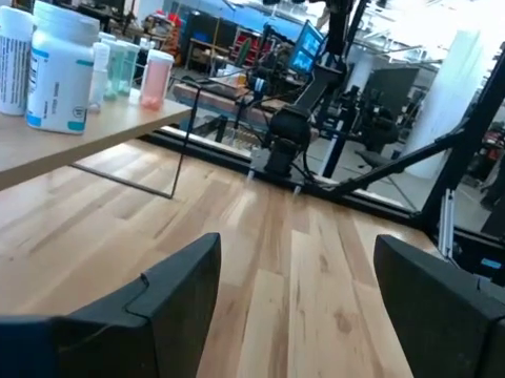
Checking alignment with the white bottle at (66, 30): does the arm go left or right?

left

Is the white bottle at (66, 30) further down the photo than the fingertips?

no

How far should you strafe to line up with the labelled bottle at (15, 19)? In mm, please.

left 186 mm

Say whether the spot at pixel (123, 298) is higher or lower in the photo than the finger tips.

lower

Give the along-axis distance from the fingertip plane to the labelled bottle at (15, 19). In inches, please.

~6.2 in

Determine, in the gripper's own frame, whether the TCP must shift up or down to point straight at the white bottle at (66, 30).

up

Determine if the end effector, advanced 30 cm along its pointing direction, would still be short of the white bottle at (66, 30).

no

